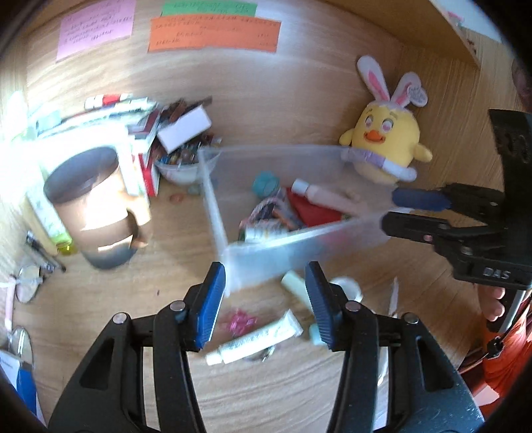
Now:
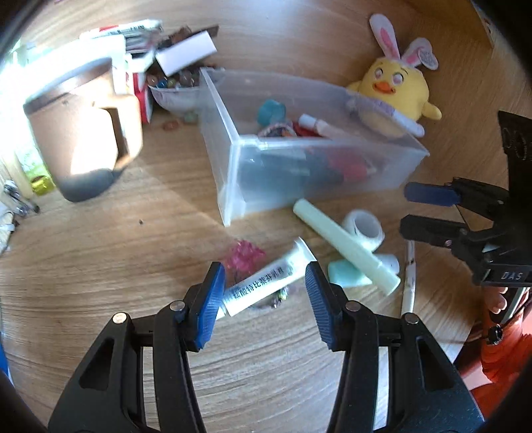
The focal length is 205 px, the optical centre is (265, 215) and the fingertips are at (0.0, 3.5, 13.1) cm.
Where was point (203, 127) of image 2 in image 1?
[204, 201]
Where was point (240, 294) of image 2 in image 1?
[235, 347]
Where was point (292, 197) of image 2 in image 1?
[280, 271]
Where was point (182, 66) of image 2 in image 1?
[181, 143]
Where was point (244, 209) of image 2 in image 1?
[240, 283]
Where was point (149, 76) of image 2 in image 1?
[153, 149]
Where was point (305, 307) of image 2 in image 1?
[290, 359]
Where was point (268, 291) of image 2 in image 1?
[259, 347]
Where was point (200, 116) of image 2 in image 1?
[202, 190]
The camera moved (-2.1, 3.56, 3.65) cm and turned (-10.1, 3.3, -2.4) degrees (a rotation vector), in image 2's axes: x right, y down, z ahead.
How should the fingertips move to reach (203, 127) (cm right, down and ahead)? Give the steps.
In image 1: (204, 201)
Lens distortion: too large to triangulate
Depth by eye ≈ 20.8 cm
Right of the camera ≈ -7.0 cm
Down from the camera ≈ -9.8 cm
Offset = (right, down, depth) − fingertips = (-7.0, -9.8, 20.8) − (0.0, 3.5, 13.1) = (-7.0, -13.3, 7.7) cm
Would the fingertips close on that exact spot? no
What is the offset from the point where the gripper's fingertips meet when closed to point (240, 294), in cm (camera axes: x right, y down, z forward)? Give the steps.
In image 1: (235, 347)
Lens distortion: too large to triangulate
Depth by eye ≈ 11.5 cm
Right of the camera ≈ -1.5 cm
Down from the camera ≈ 4.7 cm
Offset = (right, down, depth) − fingertips = (-1.5, 4.7, 11.5) − (0.0, 3.5, 13.1) = (-1.5, 1.2, -1.6) cm
Would the fingertips close on that exact spot? yes
